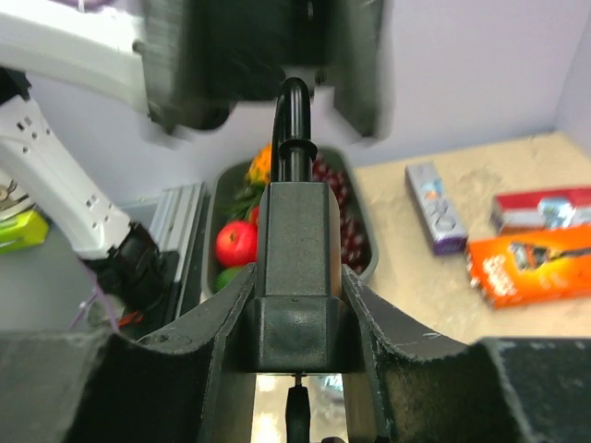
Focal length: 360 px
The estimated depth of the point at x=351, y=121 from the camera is 12.0 cm.
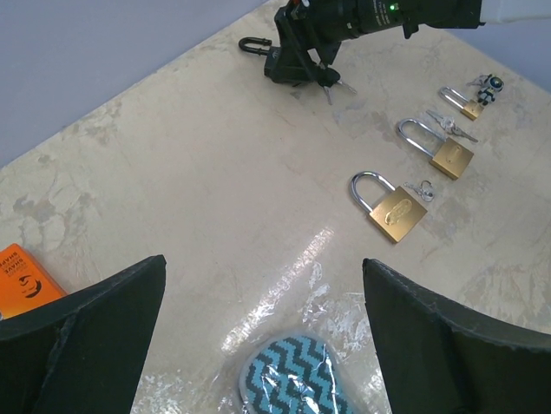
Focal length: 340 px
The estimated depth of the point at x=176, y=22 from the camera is 49.0 cm.
